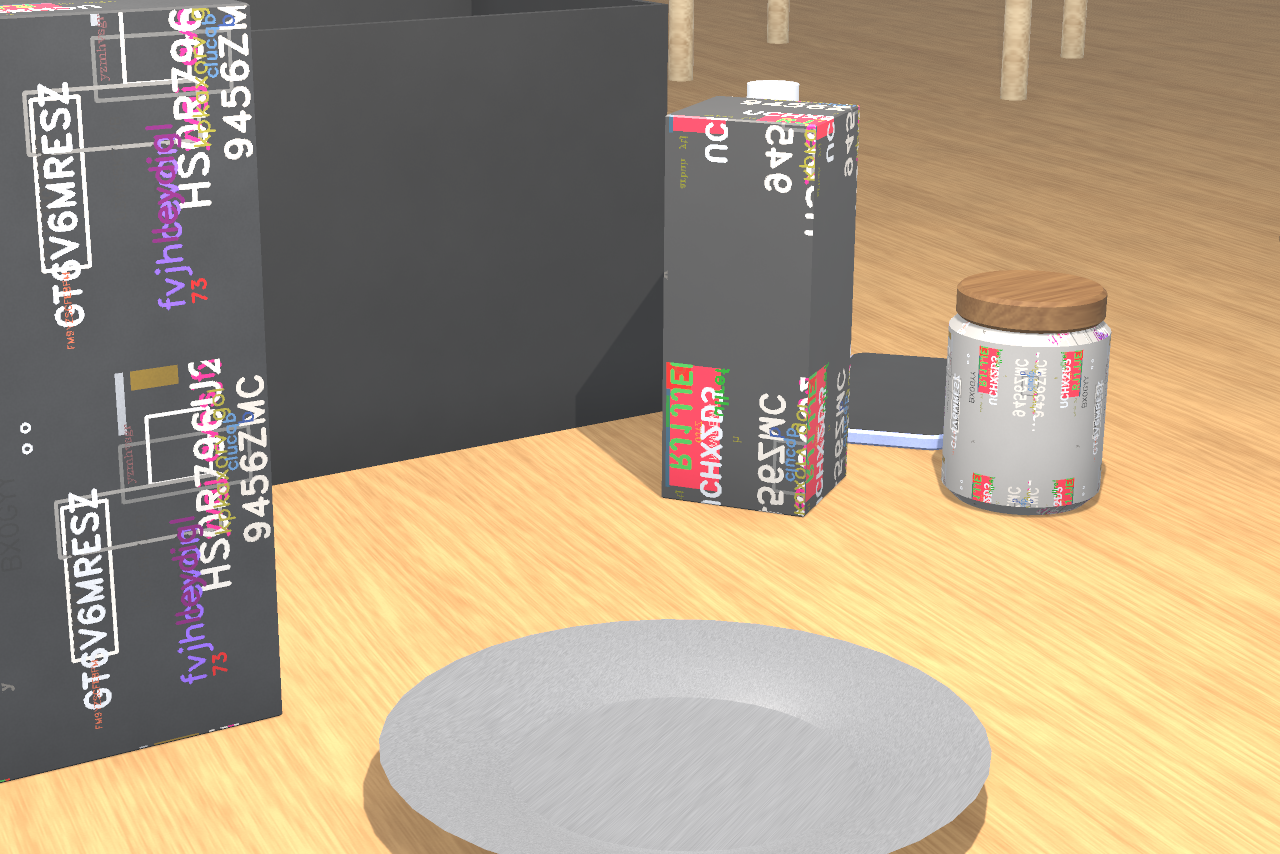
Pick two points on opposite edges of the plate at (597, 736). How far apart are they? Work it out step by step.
Actual size ≈ 20.9 cm
Edges: (380, 736), (987, 736)
Size in pixels = 987 - 380 = 607 px
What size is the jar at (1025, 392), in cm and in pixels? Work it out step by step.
Actual size ≈ 11.9 cm
Edges: (1020, 514), (1032, 270)
Size in pixels = √((1032 - 1020)² + (514 - 270)²) = 244 px
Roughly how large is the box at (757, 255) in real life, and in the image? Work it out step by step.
Actual size ≈ 19.3 cm
Edges: (748, 509), (763, 99)
Size in pixels = √((763 - 748)² + (509 - 99)²) = 410 px
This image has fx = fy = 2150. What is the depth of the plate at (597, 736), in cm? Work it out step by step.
Distance from the camera = focal length · actual size / size in pixels = 2150 · 20.9 / 607 = 74.0 cm
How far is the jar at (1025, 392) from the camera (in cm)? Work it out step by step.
Distance from the camera = focal length · actual size / size in pixels = 2150 · 11.9 / 244 = 104.9 cm
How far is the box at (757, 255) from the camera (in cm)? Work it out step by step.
Distance from the camera = focal length · actual size / size in pixels = 2150 · 19.3 / 410 = 101.2 cm
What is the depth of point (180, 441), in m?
0.746
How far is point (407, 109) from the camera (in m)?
1.042
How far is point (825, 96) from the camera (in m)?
2.324
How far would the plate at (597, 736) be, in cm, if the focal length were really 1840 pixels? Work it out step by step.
Distance from the camera = focal length · actual size / size in pixels = 1840 · 20.9 / 607 = 63.4 cm
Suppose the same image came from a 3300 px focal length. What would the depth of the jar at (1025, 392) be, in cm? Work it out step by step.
Distance from the camera = focal length · actual size / size in pixels = 3300 · 11.9 / 244 = 160.9 cm
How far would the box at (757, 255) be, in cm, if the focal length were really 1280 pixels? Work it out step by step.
Distance from the camera = focal length · actual size / size in pixels = 1280 · 19.3 / 410 = 60.3 cm
